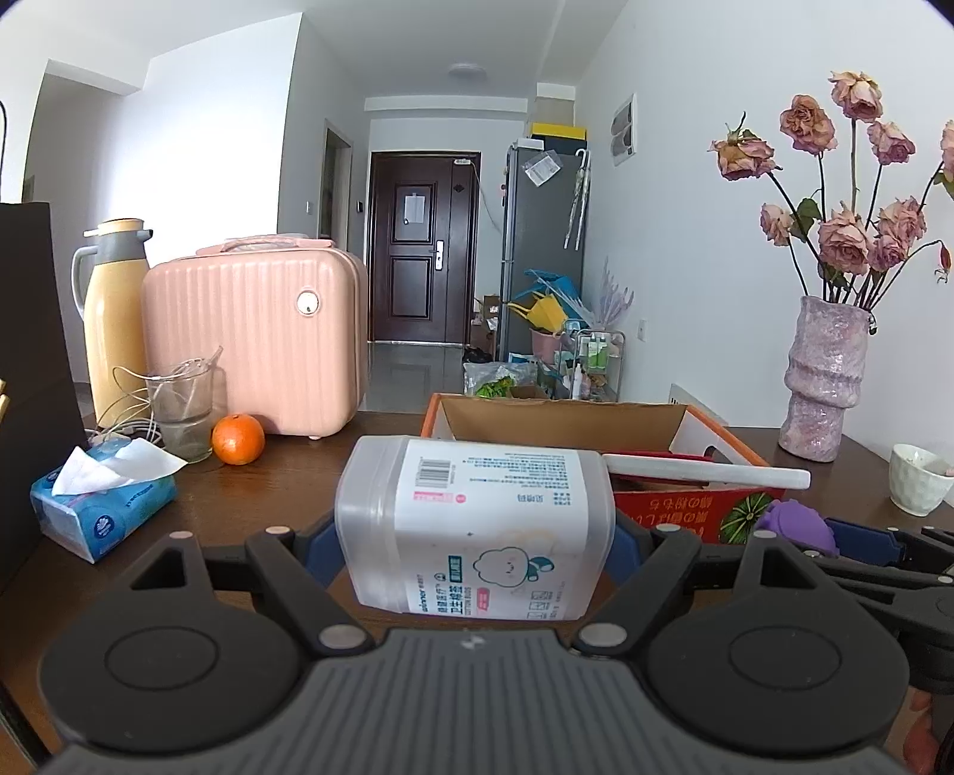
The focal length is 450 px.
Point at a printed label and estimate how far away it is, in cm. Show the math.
Pixel: (492, 523)
Edges: (394, 524), (585, 538)
Size in pixels = sqrt((585 - 394)^2 + (538 - 524)^2) = 192 px
Physical size ≈ 5.2 cm
Depth = focal length * physical size / size in pixels = 450 * 5.2 / 192 = 12.2 cm
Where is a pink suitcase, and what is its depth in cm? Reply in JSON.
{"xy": [283, 305], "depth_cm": 47.6}
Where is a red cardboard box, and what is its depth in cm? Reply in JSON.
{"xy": [720, 512], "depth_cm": 32.6}
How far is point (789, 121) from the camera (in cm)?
35.1
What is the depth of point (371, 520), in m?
0.115
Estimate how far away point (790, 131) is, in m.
0.357
